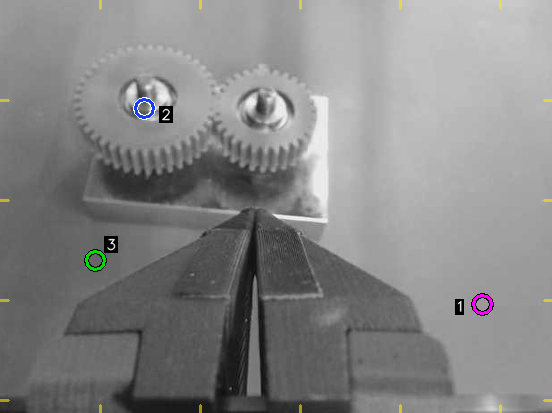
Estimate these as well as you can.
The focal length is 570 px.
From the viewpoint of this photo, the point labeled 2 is 31.7 cm away.
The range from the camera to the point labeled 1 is 34.8 cm.
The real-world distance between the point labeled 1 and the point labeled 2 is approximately 23.3 cm.
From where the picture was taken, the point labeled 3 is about 34.0 cm away.
